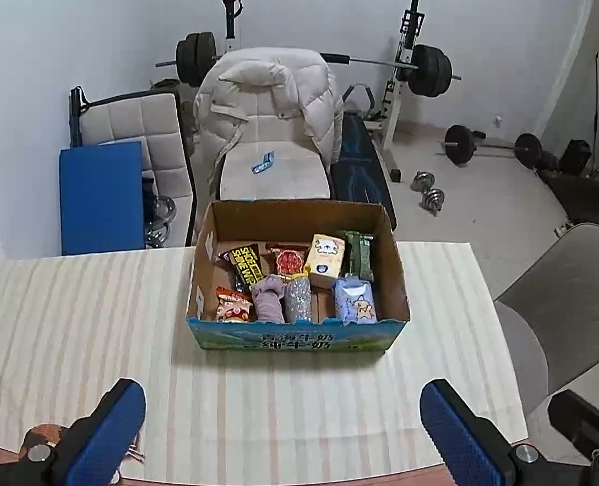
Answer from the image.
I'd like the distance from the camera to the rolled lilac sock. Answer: approx. 53.1 cm
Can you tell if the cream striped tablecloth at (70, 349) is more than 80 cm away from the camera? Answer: nope
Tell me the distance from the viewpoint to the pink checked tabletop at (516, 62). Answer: The camera can't see the pink checked tabletop from here.
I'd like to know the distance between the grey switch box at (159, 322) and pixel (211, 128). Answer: I don't see a grey switch box.
